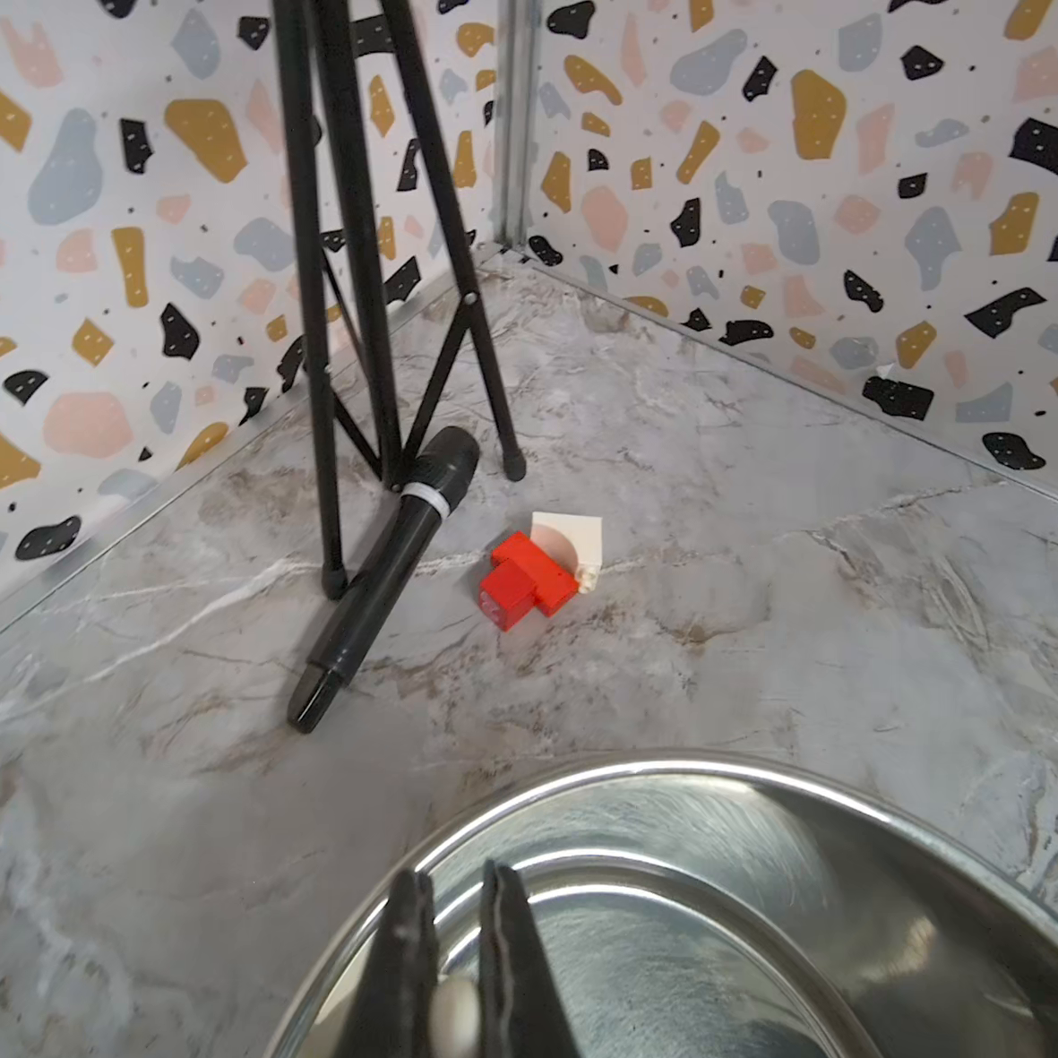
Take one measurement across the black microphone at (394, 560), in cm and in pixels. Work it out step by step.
Physical size ≈ 22.6 cm
Edges: (301, 731), (465, 431)
Apparent size = sqrt((465 - 301)^2 + (731 - 431)^2) = 342 px
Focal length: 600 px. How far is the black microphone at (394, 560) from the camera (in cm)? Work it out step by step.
Distance from the camera = focal length * physical size / apparent size = 600 * 22.6 / 342 = 39.6 cm
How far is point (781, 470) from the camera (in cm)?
48.0
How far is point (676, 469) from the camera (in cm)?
48.1
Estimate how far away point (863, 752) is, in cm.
36.3
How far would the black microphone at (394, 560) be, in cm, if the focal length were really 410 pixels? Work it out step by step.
Distance from the camera = focal length * physical size / apparent size = 410 * 22.6 / 342 = 27.1 cm
